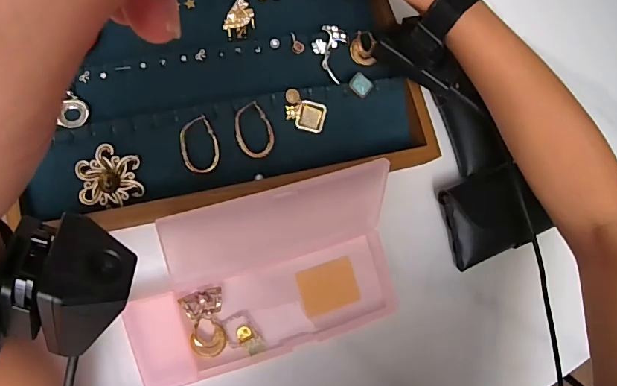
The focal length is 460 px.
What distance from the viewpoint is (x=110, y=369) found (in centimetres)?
31.3

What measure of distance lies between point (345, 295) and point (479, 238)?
0.14 metres

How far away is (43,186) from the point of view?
0.992ft

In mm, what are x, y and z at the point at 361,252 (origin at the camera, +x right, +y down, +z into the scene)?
(46, 50, 388)

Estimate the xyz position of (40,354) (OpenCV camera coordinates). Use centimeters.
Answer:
(-12.0, 7.6, 17.4)

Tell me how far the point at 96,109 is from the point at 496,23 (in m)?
0.32

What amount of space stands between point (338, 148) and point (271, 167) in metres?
0.06

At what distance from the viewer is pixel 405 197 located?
40.7 centimetres

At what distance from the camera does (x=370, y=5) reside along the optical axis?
1.341 feet

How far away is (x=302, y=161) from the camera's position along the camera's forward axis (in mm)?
373

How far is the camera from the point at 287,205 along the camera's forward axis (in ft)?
1.18

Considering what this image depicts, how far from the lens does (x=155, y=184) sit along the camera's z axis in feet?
1.09

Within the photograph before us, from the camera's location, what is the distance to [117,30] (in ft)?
1.08

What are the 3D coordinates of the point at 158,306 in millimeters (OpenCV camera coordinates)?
(-107, 83, 313)

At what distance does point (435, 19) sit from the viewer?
0.31m
